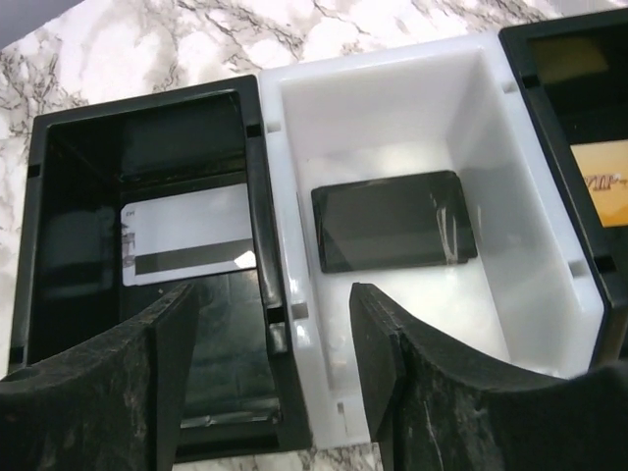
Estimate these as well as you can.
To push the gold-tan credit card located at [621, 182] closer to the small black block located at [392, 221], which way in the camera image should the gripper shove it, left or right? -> left
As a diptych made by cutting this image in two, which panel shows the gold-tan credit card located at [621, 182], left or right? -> right
